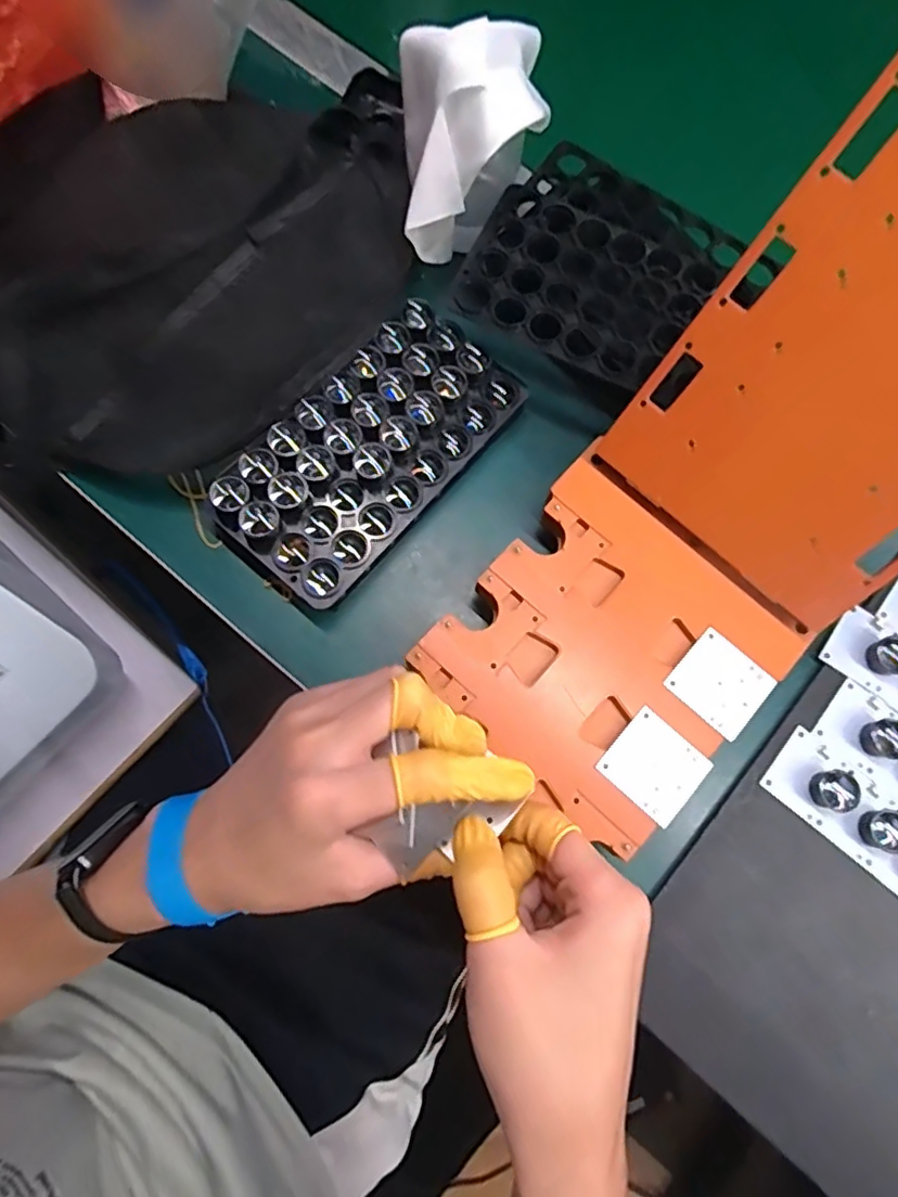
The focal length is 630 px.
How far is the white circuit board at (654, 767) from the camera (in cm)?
34.1
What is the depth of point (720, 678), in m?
0.350
